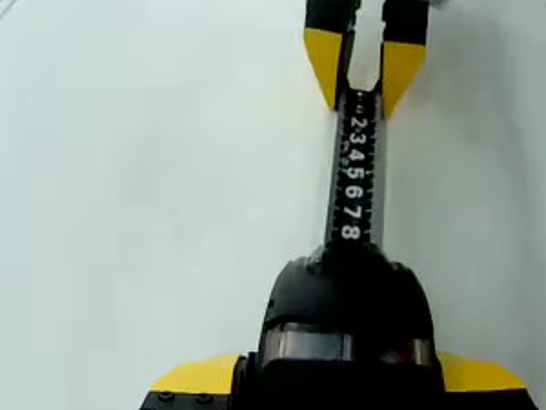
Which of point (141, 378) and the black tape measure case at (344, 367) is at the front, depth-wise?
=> black tape measure case at (344, 367)
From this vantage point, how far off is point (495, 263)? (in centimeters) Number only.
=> 16.5
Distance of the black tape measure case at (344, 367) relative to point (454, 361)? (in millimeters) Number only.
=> 38
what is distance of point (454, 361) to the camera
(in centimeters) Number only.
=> 9.4
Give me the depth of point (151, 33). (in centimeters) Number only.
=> 27.7
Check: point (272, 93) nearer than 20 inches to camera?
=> Yes.
